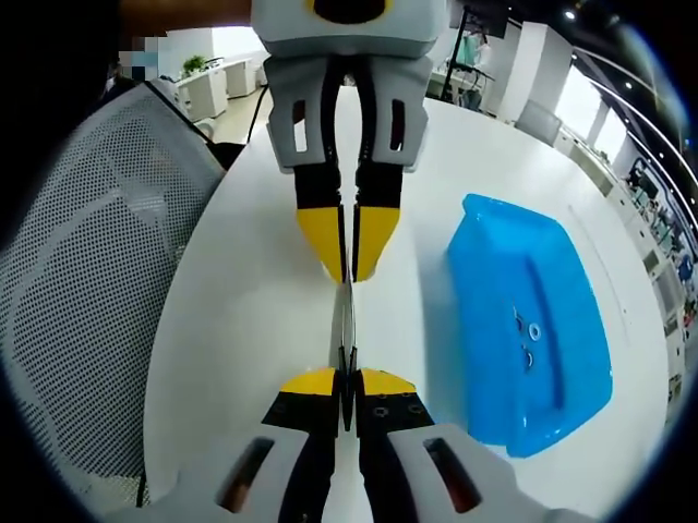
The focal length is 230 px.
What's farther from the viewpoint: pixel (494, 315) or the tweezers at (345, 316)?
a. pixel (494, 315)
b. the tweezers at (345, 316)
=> b.
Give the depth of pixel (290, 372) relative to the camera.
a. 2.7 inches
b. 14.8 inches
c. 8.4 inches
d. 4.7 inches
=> d.
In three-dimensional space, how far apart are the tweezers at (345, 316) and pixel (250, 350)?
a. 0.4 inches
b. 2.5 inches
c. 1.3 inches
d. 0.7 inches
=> b.
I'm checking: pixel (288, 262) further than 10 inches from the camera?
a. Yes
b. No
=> b.
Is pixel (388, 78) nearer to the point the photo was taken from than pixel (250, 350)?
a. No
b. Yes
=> b.
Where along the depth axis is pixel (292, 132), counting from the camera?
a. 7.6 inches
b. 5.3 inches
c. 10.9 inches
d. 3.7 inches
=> d.
